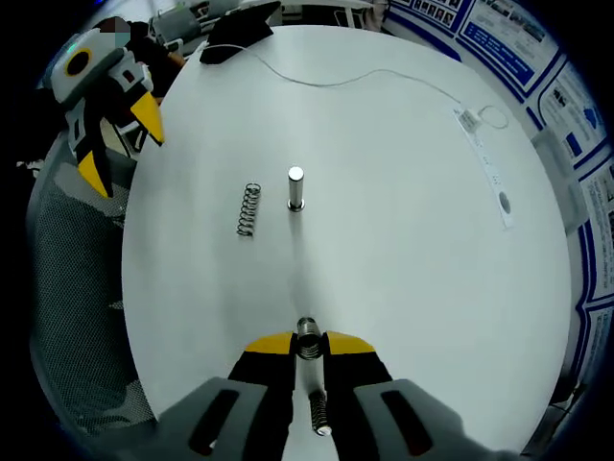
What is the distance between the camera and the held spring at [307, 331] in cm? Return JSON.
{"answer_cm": 11.8}
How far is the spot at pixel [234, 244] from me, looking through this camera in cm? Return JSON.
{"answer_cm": 18.7}
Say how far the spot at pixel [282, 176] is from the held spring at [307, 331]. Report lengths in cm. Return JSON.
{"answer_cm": 15.7}
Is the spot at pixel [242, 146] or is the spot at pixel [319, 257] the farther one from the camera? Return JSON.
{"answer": "spot at pixel [242, 146]"}
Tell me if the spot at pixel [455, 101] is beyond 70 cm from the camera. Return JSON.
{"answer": false}
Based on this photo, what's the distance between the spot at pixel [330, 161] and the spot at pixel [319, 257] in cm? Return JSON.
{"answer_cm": 10.9}
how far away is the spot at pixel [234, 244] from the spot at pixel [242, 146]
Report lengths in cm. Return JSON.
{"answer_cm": 12.1}
